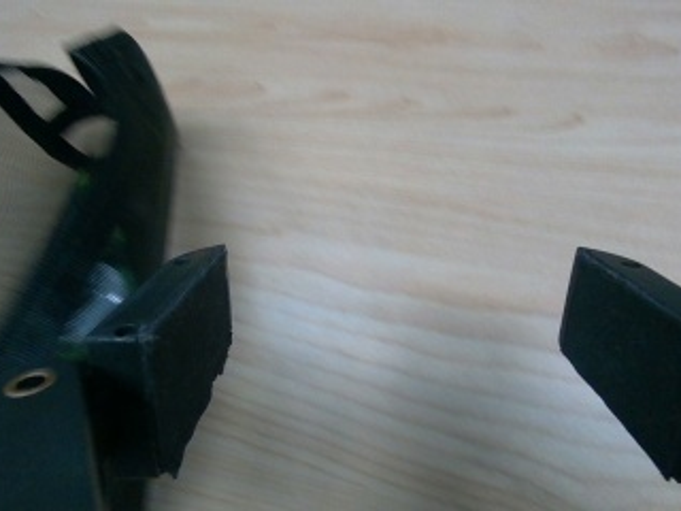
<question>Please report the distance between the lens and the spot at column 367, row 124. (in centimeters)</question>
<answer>Depth: 23.3cm.</answer>
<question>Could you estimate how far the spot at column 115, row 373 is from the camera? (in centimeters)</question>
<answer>That's 6.7cm.</answer>
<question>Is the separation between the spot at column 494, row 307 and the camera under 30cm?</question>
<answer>Yes.</answer>
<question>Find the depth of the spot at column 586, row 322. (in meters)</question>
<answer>Its depth is about 0.092m.</answer>
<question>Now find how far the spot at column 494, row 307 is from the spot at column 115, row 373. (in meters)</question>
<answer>~0.134m</answer>
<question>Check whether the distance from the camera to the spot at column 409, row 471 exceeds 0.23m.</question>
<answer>No.</answer>
